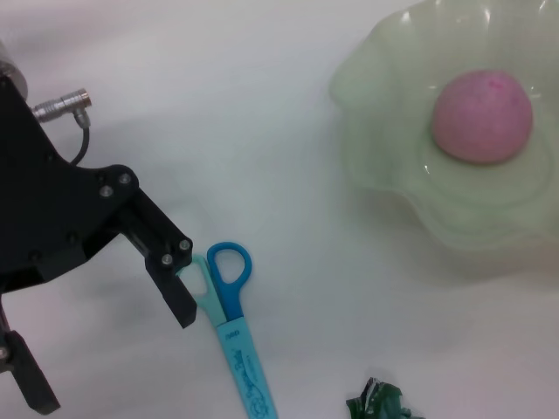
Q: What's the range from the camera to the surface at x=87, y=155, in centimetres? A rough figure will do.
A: 41
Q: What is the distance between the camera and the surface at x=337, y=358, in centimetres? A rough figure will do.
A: 31
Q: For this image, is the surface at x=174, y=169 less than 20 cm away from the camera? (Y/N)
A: N
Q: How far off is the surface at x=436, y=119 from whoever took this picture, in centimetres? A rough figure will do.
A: 37
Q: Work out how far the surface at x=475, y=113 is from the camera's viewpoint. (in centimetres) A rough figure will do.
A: 35
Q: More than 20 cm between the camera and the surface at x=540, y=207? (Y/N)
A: Y
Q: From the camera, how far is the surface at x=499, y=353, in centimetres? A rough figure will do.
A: 31
